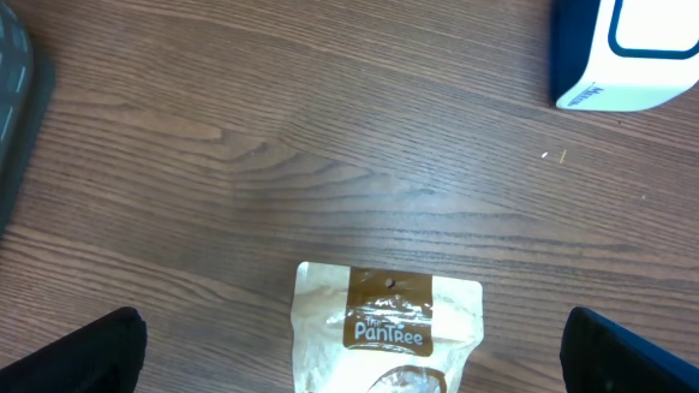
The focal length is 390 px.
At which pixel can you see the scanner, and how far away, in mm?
(634,42), 277 mm

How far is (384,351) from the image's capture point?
30.4 cm

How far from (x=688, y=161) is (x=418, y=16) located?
10.72 inches

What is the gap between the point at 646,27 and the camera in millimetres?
274

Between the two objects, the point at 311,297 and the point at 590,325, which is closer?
the point at 590,325

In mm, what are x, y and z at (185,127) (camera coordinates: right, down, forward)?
(-140, -58, 331)

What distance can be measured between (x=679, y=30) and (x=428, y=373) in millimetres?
311

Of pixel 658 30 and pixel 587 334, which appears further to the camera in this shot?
pixel 658 30

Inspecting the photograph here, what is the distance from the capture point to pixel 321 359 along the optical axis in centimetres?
30.5

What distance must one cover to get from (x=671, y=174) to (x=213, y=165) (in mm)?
401

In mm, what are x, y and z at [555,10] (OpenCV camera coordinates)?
(185, -167, 346)

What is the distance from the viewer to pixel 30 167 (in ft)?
1.065

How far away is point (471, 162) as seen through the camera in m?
0.337

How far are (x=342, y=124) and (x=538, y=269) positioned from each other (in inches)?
8.25

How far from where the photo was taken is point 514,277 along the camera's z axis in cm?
33.4

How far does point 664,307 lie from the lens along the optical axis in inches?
13.23

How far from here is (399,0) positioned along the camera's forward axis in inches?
13.46

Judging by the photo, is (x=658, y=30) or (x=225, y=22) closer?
(x=658, y=30)
